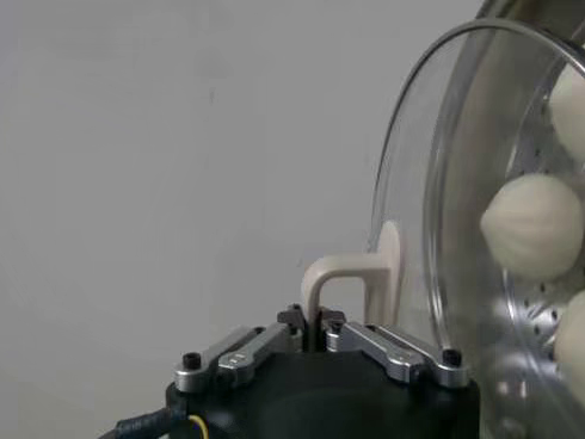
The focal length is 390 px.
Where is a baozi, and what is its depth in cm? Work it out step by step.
Location: (533, 224)
Opposite edges: (508, 269), (564, 184)
Apparent size = sqrt((564 - 508)^2 + (269 - 184)^2) = 102 px
Actual size ≈ 7.0 cm
Depth = focal length * actual size / apparent size = 390 * 7.0 / 102 = 26.8 cm
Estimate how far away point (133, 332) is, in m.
0.565
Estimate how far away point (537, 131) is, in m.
0.308
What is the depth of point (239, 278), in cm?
56.2
